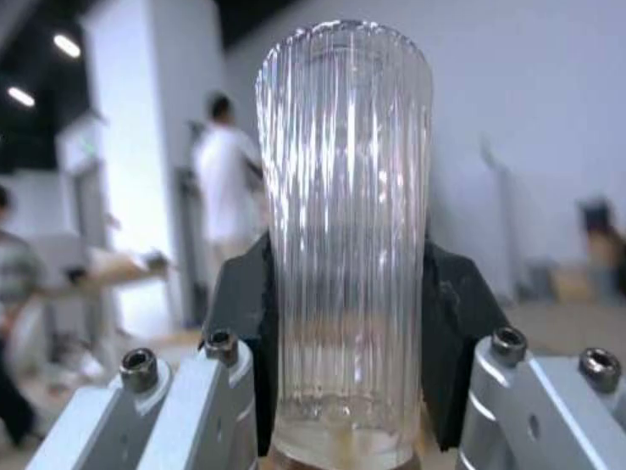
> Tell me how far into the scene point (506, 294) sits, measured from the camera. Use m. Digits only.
4.01
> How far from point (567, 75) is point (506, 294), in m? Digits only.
1.61
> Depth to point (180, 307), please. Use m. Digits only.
4.15
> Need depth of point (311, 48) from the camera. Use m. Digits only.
0.11
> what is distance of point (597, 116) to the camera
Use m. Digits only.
3.74
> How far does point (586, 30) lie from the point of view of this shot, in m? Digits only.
3.79
